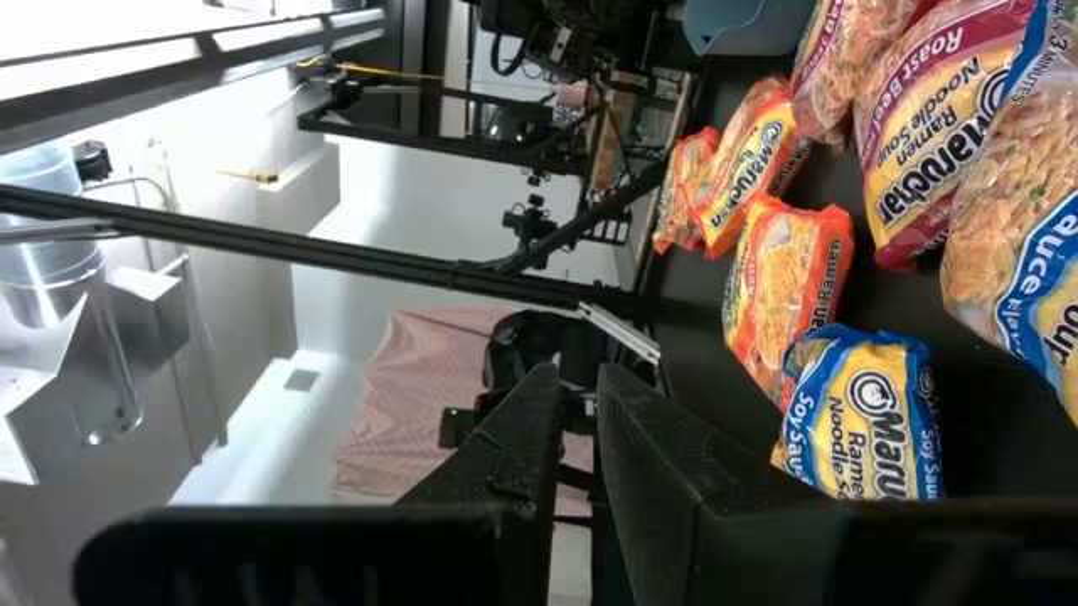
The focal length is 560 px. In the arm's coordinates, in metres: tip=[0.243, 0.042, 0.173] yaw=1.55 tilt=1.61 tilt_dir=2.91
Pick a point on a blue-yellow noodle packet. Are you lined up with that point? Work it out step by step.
Blue-yellow noodle packet: at (859, 438)
Spot straight below the gripper: right of the picture
Offset right in the picture ~ -0.036 m
Offset up in the picture ~ 0.125 m
Picture right, in the arm's axes = (cos(yaw), sin(yaw)) = (cos(1.55), sin(1.55)) = (0.021, 1.000)
Picture up, in the arm's axes = (-sin(yaw), cos(yaw)) = (-1.000, 0.021)
Move = offset right * picture right + offset up * picture up = -0.036 * (0.021, 1.000) + 0.125 * (-1.000, 0.021) = (-0.126, -0.033) m
Target = tip + move = (0.243, 0.042) + (-0.126, -0.033) = (0.117, 0.009) m
Length of the move = sqrt((-0.126)**2 + (-0.033)**2) = 0.130 m
Lined up (within 0.02 m)? 0.130 >= 0.02, so no
